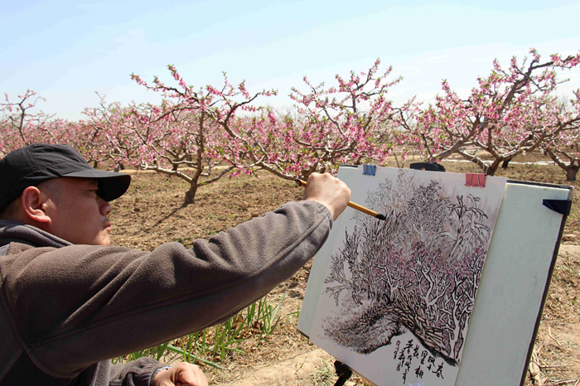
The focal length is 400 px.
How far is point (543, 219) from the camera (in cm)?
72.3
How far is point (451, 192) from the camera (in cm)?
87.8
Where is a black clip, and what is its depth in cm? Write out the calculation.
Pixel: (427, 166)
Edge pixels: (408, 166), (444, 167)
Apparent size = sqrt((444 - 408)**2 + (167 - 166)**2) = 36 px
Physical size ~ 8.4 cm
Depth = focal length * physical size / apparent size = 400 * 8.4 / 36 = 93.3 cm
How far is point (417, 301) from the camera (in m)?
0.860
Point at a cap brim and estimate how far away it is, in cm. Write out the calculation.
Pixel: (106, 182)
Edge pixels: (64, 174), (128, 188)
Apparent size = sqrt((128 - 64)**2 + (188 - 174)**2) = 66 px
Physical size ~ 11.9 cm
Depth = focal length * physical size / apparent size = 400 * 11.9 / 66 = 72.1 cm
